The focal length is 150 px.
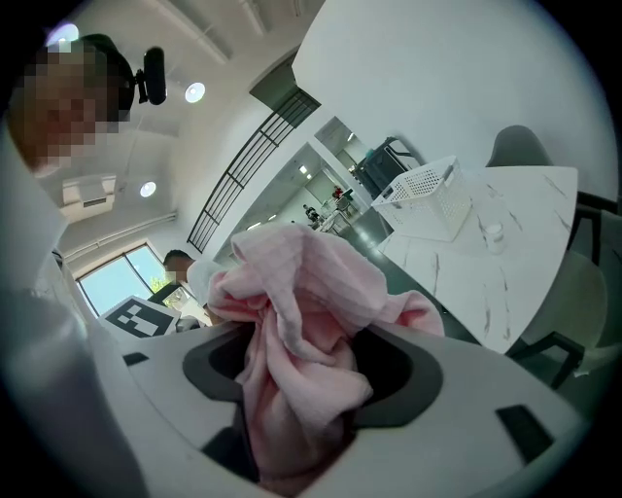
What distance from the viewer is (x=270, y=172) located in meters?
3.72

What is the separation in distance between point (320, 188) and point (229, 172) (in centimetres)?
502.9

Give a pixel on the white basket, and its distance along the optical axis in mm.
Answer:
(423, 190), 580 mm

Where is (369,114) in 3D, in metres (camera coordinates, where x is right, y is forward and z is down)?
(1.056, 1.944, -2.306)

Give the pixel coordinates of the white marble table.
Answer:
[515, 244]

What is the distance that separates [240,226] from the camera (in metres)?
4.92

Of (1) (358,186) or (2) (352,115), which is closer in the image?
(2) (352,115)

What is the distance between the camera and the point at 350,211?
6.00 meters

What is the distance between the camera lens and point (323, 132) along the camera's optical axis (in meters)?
3.57

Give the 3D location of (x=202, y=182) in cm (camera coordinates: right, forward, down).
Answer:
(-348.1, 394.7, -207.7)

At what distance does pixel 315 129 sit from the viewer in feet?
10.43

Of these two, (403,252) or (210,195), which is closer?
(403,252)

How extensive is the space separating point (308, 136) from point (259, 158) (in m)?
1.45

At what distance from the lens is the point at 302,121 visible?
10.507 ft

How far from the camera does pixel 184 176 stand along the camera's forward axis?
3.84m

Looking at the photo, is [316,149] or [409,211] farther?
[316,149]

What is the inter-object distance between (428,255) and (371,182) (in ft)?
8.81

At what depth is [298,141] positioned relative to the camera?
334.4cm

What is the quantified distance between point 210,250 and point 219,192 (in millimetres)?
2185
